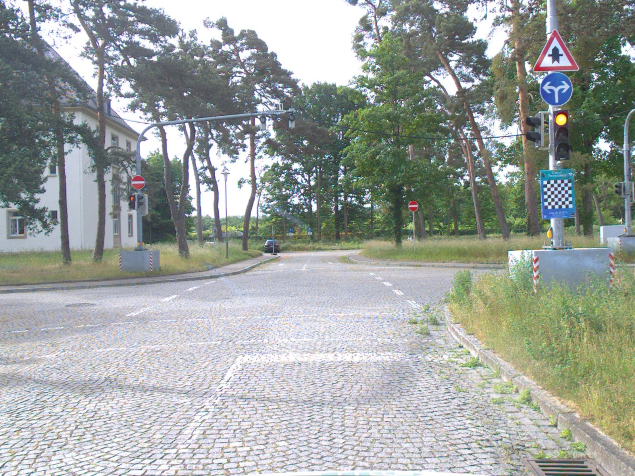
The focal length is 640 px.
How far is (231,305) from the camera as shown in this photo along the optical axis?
49.5 feet

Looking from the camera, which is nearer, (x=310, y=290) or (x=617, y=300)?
(x=617, y=300)

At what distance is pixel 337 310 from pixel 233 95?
73.4 feet

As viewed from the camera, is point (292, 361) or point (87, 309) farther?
point (87, 309)

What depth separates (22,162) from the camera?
82.2ft

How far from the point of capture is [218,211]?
64317 mm

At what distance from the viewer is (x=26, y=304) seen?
57.1 feet

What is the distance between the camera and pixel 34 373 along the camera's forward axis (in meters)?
8.17

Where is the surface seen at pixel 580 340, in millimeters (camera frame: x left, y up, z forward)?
(-2833, -1056, 6820)

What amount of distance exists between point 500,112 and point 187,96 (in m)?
16.3

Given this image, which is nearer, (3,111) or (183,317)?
(183,317)

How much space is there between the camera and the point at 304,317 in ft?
40.4

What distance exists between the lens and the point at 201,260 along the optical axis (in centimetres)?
3461

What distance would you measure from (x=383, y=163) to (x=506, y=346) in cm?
3165

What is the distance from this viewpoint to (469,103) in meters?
39.5

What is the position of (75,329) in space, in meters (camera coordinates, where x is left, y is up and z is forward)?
(4.61, -1.66, 12.38)

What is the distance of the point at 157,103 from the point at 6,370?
904 inches

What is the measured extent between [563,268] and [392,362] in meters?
4.63

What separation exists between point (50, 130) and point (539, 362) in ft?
79.0

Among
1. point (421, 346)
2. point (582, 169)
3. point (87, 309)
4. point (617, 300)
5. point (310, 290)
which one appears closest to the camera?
point (617, 300)

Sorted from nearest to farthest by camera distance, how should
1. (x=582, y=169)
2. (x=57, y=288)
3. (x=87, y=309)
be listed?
(x=87, y=309) < (x=57, y=288) < (x=582, y=169)

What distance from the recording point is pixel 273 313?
13.0 m

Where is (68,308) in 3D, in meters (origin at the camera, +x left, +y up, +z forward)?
(6.06, -1.64, 15.81)
